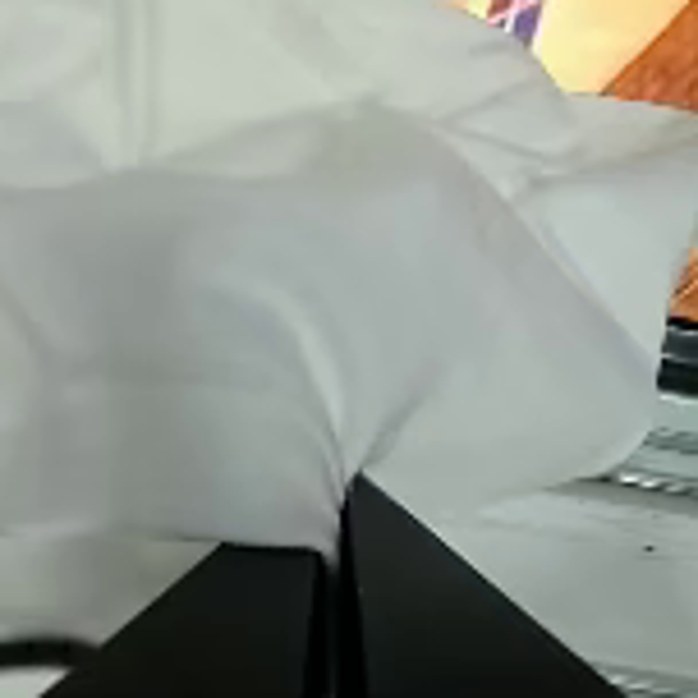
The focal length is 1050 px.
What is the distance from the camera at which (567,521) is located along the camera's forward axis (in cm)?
39.8

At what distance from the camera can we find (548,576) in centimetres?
40.9

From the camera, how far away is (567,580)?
0.409m

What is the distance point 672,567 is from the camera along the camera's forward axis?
402mm

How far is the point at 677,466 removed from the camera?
380 mm

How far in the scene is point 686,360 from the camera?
14.29 inches

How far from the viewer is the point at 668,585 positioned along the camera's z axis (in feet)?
1.329

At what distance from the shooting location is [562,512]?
0.396 metres

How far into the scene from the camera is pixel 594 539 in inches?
15.76

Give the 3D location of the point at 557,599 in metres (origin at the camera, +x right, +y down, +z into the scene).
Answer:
(0.082, 0.098, 0.412)
